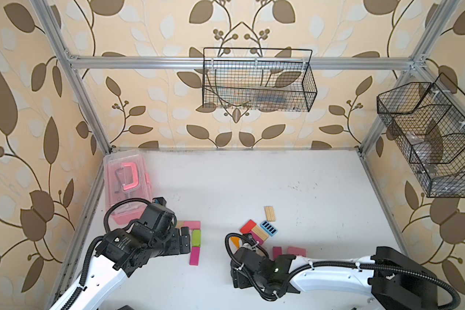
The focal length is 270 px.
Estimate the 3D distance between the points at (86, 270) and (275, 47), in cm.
85.1
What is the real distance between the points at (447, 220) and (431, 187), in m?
0.25
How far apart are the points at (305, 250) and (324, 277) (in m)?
0.40
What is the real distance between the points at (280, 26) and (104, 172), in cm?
78.5
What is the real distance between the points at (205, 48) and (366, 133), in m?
0.80
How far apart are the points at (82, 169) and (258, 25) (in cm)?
83.4
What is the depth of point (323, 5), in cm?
81.0
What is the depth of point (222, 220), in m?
1.00
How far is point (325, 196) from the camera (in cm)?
106.9
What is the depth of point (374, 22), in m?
0.85
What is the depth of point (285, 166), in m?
1.22
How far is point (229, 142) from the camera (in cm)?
124.4
